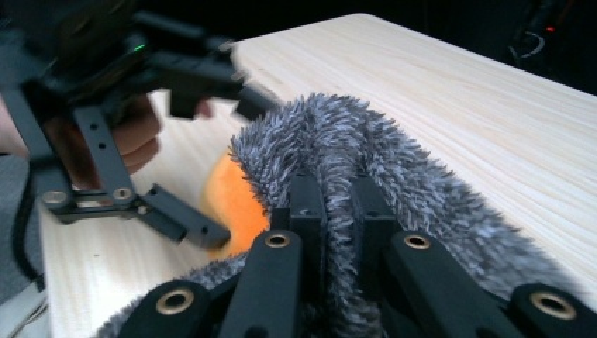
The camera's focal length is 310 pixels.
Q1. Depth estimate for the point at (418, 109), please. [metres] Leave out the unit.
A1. 0.370

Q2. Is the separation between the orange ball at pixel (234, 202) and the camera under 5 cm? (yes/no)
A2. No.

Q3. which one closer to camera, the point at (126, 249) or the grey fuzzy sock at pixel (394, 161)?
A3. grey fuzzy sock at pixel (394, 161)

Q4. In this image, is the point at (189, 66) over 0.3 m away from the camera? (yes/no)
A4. No.

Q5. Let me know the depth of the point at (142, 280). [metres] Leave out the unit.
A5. 0.212

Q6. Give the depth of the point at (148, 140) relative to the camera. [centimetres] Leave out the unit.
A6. 19.8

